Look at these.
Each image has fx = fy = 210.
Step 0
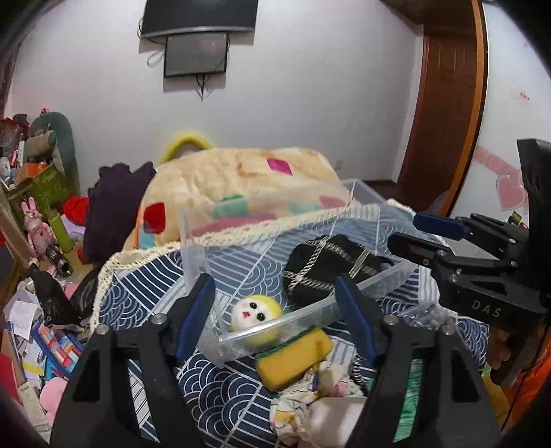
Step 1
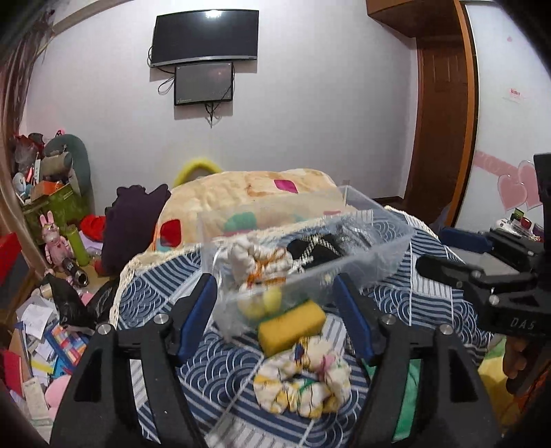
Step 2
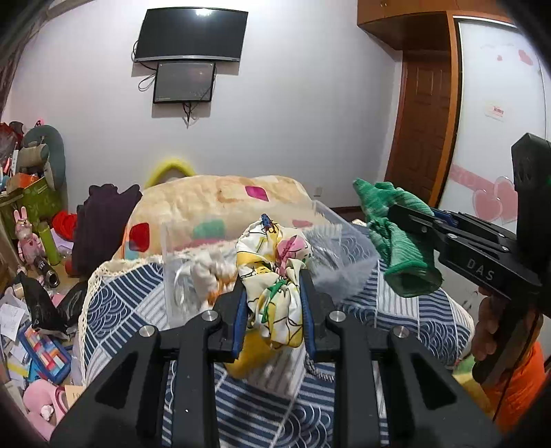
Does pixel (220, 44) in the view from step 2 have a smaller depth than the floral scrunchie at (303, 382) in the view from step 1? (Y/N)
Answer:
N
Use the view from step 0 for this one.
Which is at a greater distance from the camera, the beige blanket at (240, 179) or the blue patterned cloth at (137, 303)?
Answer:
The beige blanket
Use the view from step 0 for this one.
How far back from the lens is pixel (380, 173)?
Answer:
213.9 centimetres
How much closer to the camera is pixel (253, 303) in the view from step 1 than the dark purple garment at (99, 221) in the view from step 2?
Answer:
32.3 centimetres
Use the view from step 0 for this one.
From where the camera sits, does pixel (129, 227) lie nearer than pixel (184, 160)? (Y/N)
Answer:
Y
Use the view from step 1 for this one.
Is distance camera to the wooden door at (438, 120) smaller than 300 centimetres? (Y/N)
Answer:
Y
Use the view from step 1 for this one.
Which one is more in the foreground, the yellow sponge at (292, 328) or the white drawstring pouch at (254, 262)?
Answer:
The yellow sponge
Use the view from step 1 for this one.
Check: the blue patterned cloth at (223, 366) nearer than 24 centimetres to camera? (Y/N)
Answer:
Y
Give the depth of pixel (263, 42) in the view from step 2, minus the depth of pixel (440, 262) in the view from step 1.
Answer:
103.0 centimetres
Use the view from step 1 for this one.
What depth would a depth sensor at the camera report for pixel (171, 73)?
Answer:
104.7 centimetres
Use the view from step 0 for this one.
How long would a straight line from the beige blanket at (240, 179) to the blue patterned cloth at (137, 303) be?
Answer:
49.4 centimetres
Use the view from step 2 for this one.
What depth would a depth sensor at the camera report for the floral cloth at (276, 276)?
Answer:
10.7 centimetres
